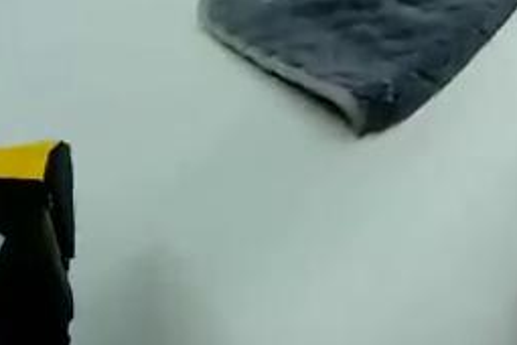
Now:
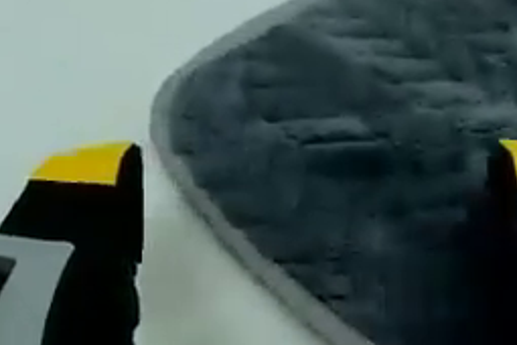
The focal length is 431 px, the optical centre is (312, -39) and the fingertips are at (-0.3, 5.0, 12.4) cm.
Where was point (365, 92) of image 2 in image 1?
out of view
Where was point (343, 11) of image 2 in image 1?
out of view
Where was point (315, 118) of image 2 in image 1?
out of view
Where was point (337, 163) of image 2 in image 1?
[308, 8]
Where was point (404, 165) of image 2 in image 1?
[347, 6]
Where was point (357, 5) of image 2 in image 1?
out of view
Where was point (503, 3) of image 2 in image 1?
out of view
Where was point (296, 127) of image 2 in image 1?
out of view
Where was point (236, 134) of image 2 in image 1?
[250, 3]
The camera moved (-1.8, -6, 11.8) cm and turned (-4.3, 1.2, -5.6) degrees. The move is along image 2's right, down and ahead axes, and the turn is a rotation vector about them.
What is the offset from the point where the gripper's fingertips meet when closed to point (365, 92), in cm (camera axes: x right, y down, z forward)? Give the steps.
In image 1: out of view, so can't triangulate
Depth by eye ≈ 16.2 cm
Right of the camera ≈ 2.1 cm
Down from the camera ≈ 5.1 cm
From the fingertips = (right, down, depth) - fingertips = (2.1, 5.1, 16.2) - (-0.3, 5.0, 12.4) = (2.4, 0.1, 3.8) cm
Would the fingertips close on that exact spot? no
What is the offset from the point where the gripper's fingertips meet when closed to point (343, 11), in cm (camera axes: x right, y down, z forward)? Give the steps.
In image 1: out of view, so can't triangulate
Depth by eye ≈ 20.6 cm
Right of the camera = (x - centre x) · depth / focal length = (343 - 312) · 20.6 / 431 = 1.5 cm
Down from the camera = (y - centre y) · depth / focal length = (11 - (-39)) · 20.6 / 431 = 2.4 cm
From the fingertips = (right, down, depth) - fingertips = (1.5, 2.4, 20.6) - (-0.3, 5.0, 12.4) = (1.8, -2.6, 8.2) cm
Would the fingertips close on that exact spot? no
